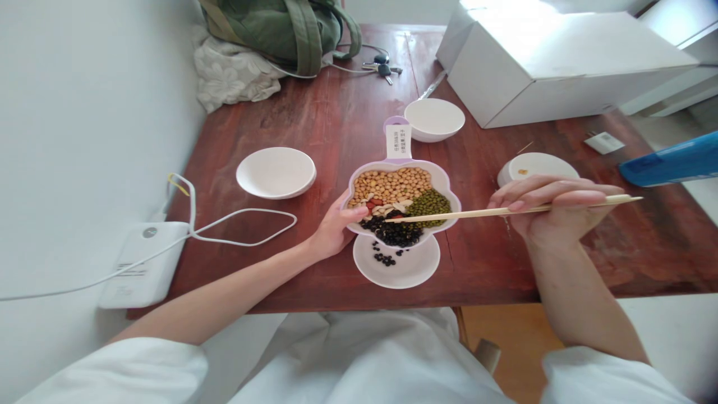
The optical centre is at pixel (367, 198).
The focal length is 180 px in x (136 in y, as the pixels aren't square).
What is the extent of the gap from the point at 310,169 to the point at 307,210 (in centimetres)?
9.9

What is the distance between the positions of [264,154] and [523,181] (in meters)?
0.341

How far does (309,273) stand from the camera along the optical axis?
0.283m

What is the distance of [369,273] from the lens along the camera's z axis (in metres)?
0.240

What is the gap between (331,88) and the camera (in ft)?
1.420

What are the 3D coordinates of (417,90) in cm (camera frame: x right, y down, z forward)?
(12.5, -36.0, 44.5)

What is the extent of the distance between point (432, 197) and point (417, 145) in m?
0.213

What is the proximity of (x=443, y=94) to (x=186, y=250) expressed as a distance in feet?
2.223

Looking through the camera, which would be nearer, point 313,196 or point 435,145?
point 313,196

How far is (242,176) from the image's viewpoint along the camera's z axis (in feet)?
0.885

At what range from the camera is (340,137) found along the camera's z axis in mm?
379

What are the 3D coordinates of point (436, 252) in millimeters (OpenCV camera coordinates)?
(95, 99, 244)

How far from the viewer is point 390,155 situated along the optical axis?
207 mm

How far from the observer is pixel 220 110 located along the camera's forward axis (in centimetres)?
39.6

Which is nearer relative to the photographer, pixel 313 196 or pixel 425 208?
pixel 425 208

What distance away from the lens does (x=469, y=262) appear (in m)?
0.294

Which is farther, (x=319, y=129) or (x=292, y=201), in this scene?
(x=319, y=129)

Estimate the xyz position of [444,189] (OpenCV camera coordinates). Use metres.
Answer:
(0.096, -0.015, 0.222)

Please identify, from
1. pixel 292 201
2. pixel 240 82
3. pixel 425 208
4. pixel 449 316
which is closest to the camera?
pixel 425 208

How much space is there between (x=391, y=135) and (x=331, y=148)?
199 mm

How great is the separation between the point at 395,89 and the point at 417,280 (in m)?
0.544

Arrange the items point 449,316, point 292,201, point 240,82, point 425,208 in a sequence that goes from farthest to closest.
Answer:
point 449,316 → point 240,82 → point 292,201 → point 425,208

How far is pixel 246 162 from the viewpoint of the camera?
0.903 ft
